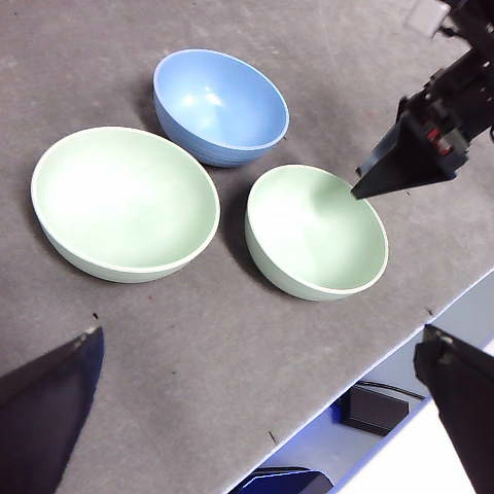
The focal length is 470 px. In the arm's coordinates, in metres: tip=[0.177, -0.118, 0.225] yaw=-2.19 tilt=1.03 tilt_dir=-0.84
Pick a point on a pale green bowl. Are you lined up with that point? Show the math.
Pale green bowl: pixel (315, 239)
Going straight down, the gripper lands at: (148, 483)
Gap right in the picture: about 0.137 m
Gap up in the picture: about 0.232 m
Picture right, in the arm's axes = (cos(yaw), sin(yaw)) = (cos(-2.19), sin(-2.19)) = (-0.580, -0.814)
Picture up, in the arm's axes = (-sin(yaw), cos(yaw)) = (0.814, -0.580)
Move = gap right * picture right + gap up * picture up = 0.137 * (-0.580, -0.814) + 0.232 * (0.814, -0.580) = (0.109, -0.246) m
New position = tip + move = (0.177, -0.118) + (0.109, -0.246) = (0.286, -0.364) m
Distance to move = sqrt(0.109^2 + (-0.246)^2) = 0.269 m
Lined up (within 0.02 m)? 0.269 >= 0.02, so no
